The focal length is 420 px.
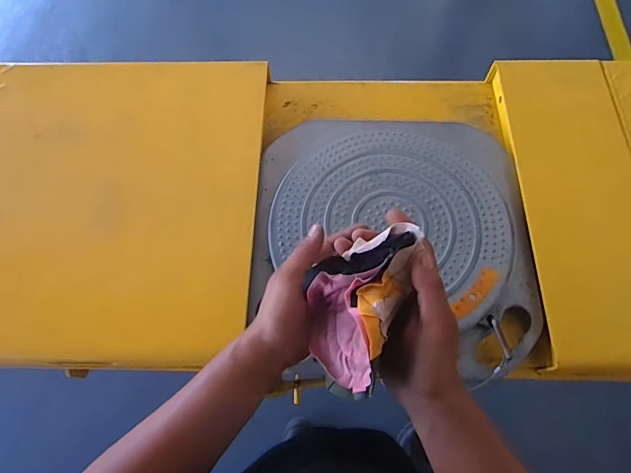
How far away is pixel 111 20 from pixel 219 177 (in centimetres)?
218.8

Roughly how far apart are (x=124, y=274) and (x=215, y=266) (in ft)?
0.40

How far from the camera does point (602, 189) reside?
2.051ft

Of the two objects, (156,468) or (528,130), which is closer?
(156,468)

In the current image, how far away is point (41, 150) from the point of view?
2.035 feet

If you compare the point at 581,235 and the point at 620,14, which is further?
the point at 620,14

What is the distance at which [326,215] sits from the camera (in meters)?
0.59

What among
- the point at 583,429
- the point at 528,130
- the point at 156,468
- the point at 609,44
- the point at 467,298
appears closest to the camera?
the point at 156,468

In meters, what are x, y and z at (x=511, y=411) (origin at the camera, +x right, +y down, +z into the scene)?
(0.728, 0.649, 1.553)

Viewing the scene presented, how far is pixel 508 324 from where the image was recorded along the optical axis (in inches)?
21.70

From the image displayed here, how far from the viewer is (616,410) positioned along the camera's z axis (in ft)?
4.12

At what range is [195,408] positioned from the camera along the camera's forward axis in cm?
39.2

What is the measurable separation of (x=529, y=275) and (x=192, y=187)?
0.48m

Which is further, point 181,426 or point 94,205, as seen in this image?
point 94,205

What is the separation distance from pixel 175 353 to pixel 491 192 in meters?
0.50

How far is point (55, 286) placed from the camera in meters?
0.55

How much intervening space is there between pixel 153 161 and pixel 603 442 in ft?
5.02

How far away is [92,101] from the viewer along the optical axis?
2.188 feet

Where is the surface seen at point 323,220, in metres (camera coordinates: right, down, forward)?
(0.011, -0.023, 0.592)

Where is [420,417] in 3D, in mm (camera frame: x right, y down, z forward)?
(89, 153, 353)

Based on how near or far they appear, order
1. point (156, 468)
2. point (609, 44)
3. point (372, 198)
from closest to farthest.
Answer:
point (156, 468) → point (372, 198) → point (609, 44)

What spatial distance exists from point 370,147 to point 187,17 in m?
2.35

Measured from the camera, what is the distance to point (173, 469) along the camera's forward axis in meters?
0.39
